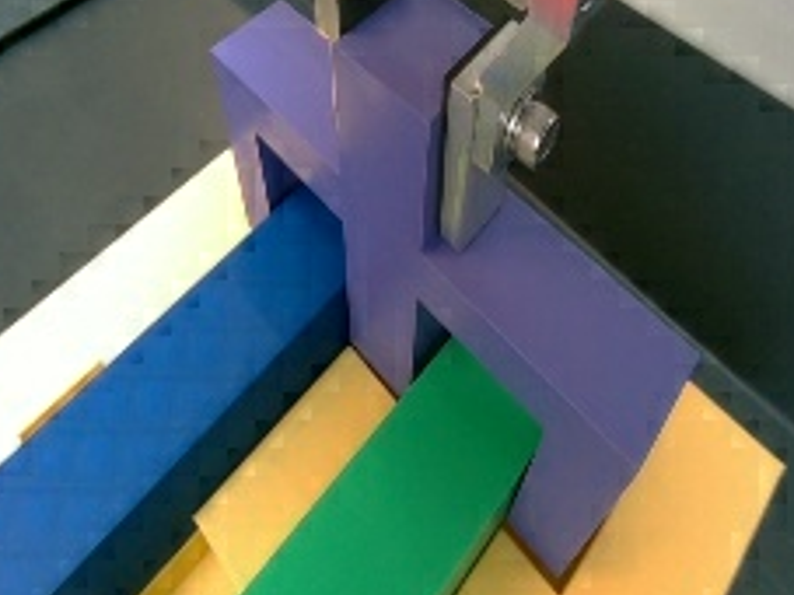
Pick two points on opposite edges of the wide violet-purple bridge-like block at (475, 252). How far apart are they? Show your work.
True size ≈ 15.5 cm
Endpoints: (277, 7), (642, 459)
Apparent size = √((642 − 277)² + (459 − 7)²) = 581 px
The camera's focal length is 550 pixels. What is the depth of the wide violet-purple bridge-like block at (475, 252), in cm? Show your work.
Depth = focal length × true size / apparent size = 550 × 15.5 / 581 = 14.7 cm
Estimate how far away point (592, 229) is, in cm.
28.9
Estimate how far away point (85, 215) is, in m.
0.31
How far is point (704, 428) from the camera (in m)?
0.19
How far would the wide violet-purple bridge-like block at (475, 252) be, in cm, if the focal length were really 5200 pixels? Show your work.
Depth = focal length × true size / apparent size = 5200 × 15.5 / 581 = 138.7 cm
